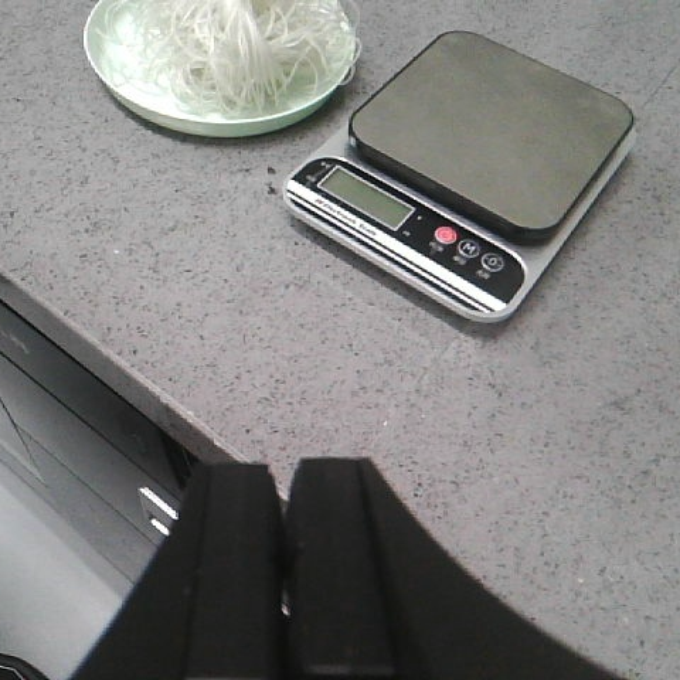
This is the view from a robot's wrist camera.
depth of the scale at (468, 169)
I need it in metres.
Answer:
0.397 m
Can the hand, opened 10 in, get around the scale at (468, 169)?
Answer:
yes
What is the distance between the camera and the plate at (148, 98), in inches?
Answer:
17.9 in
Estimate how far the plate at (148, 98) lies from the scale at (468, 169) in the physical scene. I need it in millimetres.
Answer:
208 mm
